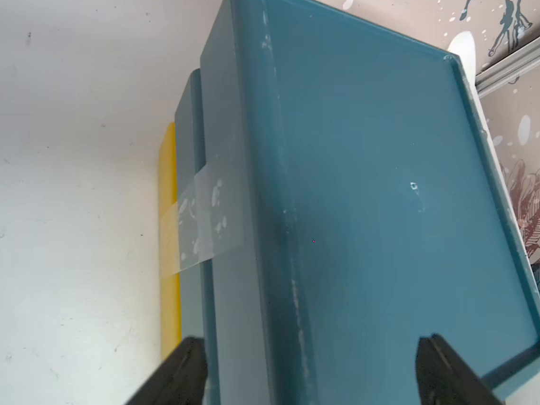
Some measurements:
**Check which of the spot at pixel x=249, y=66 and the spot at pixel x=1, y=64 is farther from the camera.**
the spot at pixel x=1, y=64

**So which is further, the spot at pixel x=299, y=171 or the spot at pixel x=145, y=232?**
the spot at pixel x=145, y=232

**Which one is less deep in the scene, the spot at pixel x=527, y=347 or the spot at pixel x=120, y=185?**
the spot at pixel x=527, y=347

**Give me the depth of the spot at pixel x=138, y=23.**
0.368 meters

**How far would I have to move to get from the spot at pixel x=120, y=185 to the spot at pixel x=138, y=23 in a straight line?**
0.180 meters

